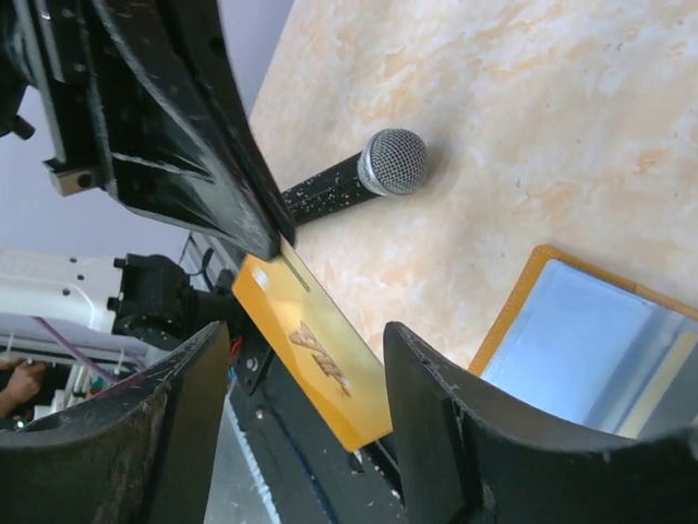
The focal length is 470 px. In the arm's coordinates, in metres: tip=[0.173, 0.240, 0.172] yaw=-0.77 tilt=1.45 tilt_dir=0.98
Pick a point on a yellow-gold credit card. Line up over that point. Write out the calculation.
Yellow-gold credit card: at (333, 365)
Going straight down, the gripper lands at: (566, 394)
Error right in the image ≈ -0.018 m
Error up in the image ≈ -0.003 m
Image right, in the arm's axes = (cos(yaw), sin(yaw)) = (cos(-0.77), sin(-0.77)) = (0.718, -0.696)
Image up, in the arm's axes = (-sin(yaw), cos(yaw)) = (0.696, 0.718)
Move = error right · image right + error up · image up = -0.018 · (0.718, -0.696) + (-0.003) · (0.696, 0.718) = (-0.015, 0.010) m
New position = tip + move = (0.173, 0.240) + (-0.015, 0.010) = (0.158, 0.250) m
Distance to move = √((-0.015)² + 0.010²) = 0.018 m
Lined up before the move (within 0.02 m)? 0.018 < 0.02, so yes
